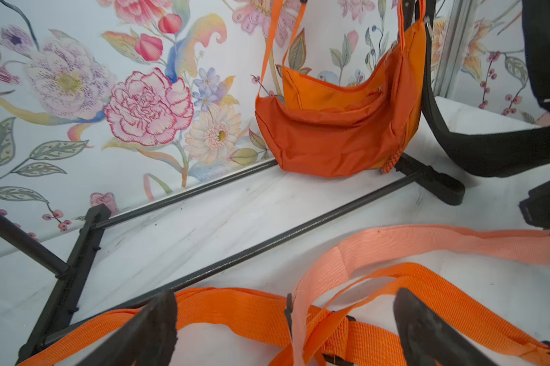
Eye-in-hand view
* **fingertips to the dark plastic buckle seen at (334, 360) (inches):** 5.7
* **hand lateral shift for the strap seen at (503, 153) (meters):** 0.266 to the right
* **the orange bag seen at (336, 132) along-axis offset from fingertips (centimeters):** 31.4
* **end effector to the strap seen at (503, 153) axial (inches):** 7.5
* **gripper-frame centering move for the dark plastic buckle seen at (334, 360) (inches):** 1.6 to the right, 5.2 down
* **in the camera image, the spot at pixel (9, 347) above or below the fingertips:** below
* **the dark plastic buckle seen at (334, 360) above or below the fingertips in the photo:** below
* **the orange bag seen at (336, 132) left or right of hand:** right
